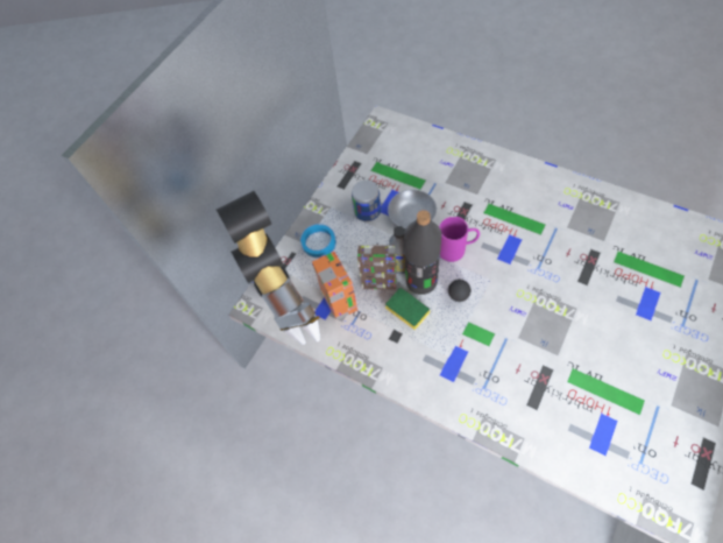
[request] Not the pixel distance, the real one: how far is the mug near column 455, row 232 from the ball near column 459, row 290?
[reply] Going straight from the mug near column 455, row 232 to the ball near column 459, row 290 covers 0.6 ft.
[request] Find the depth of the sponge near column 408, row 308.
[reply] From where the picture was taken, the sponge near column 408, row 308 is about 4.6 ft away.
[request] Checking: how far is the spot at pixel column 358, row 231 from my camera right now?
[reply] From the lens, the spot at pixel column 358, row 231 is about 5.2 ft away.
[request] Does the camera see the mug near column 455, row 232 at a greater distance than the spot at pixel column 178, row 87? Write 1 for yes and 0 for no.
[reply] 1
[request] What is the Euclidean distance between the box near column 377, row 267 and the sponge near column 408, row 308?
[reply] The distance from the box near column 377, row 267 to the sponge near column 408, row 308 is 0.5 ft.
[request] How much distance lies between the spot at pixel column 375, row 214 and the spot at pixel column 424, row 219, point to point?
[reply] The Euclidean distance from the spot at pixel column 375, row 214 to the spot at pixel column 424, row 219 measures 1.2 ft.
[request] I want to know how far the spot at pixel column 178, row 87 is from the spot at pixel column 92, row 223.
[reply] Going straight from the spot at pixel column 178, row 87 to the spot at pixel column 92, row 223 covers 5.1 ft.
[request] Which is closest to the camera between the box near column 377, row 267 and the spot at pixel column 92, row 223?
[reply] Measured from the camera, the closer of the box near column 377, row 267 and the spot at pixel column 92, row 223 is the box near column 377, row 267.
